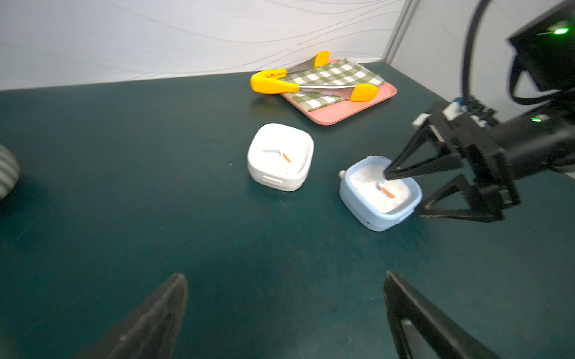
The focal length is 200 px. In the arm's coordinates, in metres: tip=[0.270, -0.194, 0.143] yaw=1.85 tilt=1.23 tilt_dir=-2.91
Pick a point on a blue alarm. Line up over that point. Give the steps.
Blue alarm: pixel (380, 201)
Where the gripper would land: (266, 333)
Gap right in the image: about 0.139 m
Gap up in the image: about 0.131 m
Image right, in the arm's axes = (cos(yaw), sin(yaw)) = (cos(1.85), sin(1.85)) = (-0.276, 0.961)
Image up, in the arm's axes = (-sin(yaw), cos(yaw)) = (-0.961, -0.276)
Move = gap right * image right + gap up * image up = 0.139 * (-0.276, 0.961) + 0.131 * (-0.961, -0.276) = (-0.164, 0.097) m
Target = tip + move = (0.270, -0.194) + (-0.164, 0.097) = (0.106, -0.097) m
Distance to move = sqrt((-0.164)^2 + 0.097^2) = 0.191 m
Already lined up (within 0.02 m)? 0.191 >= 0.02, so no
